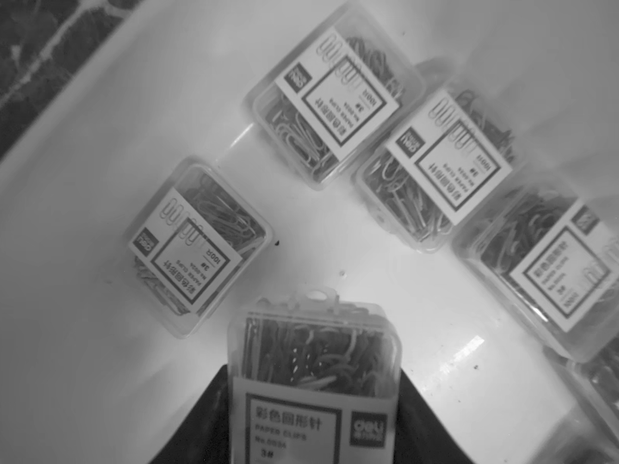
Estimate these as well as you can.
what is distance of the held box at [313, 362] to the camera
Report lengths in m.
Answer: 0.072
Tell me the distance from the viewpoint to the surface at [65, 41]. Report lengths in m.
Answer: 0.153
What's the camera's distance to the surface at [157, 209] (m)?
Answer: 0.123
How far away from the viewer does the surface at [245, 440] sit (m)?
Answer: 0.074
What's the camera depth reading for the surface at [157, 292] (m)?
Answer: 0.134
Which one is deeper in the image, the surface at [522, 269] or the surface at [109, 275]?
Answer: surface at [109, 275]
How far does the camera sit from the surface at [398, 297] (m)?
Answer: 0.142
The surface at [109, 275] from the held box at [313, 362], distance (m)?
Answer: 0.146
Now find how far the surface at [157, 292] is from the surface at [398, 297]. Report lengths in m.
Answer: 0.127
